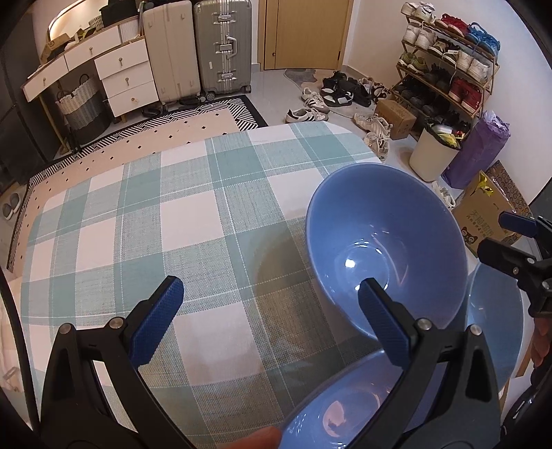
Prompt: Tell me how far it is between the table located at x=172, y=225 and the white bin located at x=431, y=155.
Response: ~1449 mm

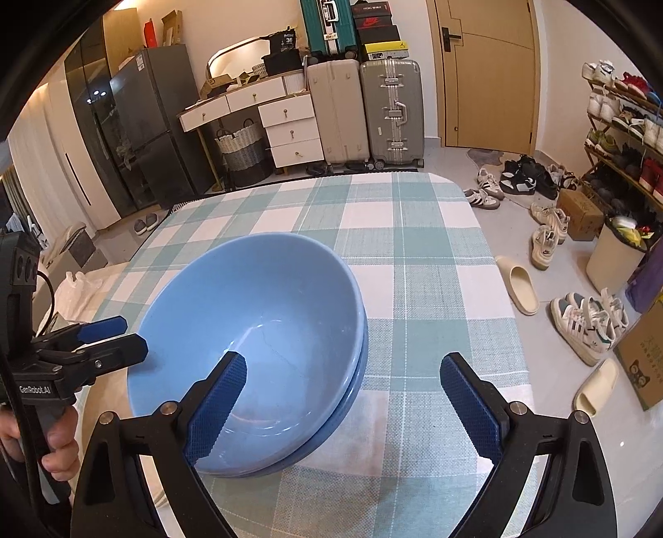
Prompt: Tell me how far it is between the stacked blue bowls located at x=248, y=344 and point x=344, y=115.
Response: ~1667 mm

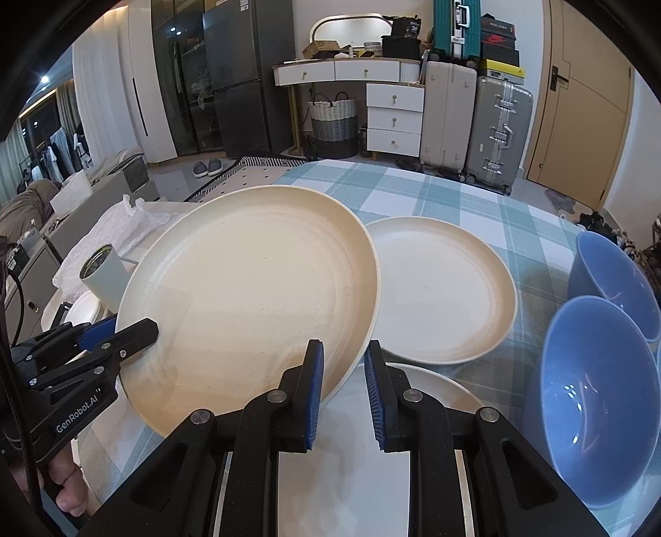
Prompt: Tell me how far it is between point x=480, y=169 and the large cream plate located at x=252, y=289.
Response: ~1773 mm

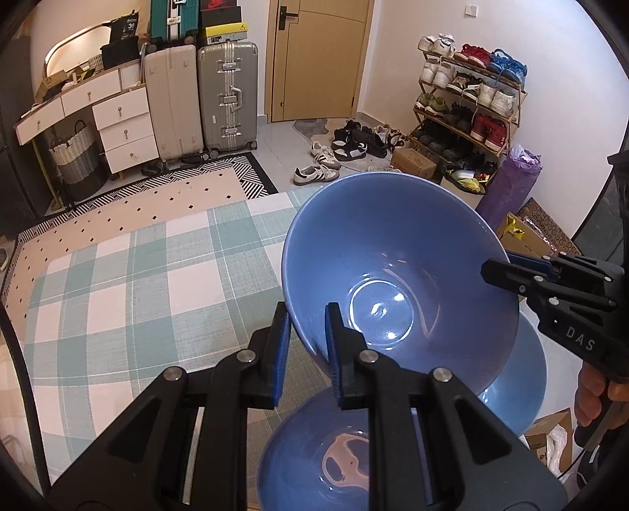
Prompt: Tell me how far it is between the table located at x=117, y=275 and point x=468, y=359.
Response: ~522 mm

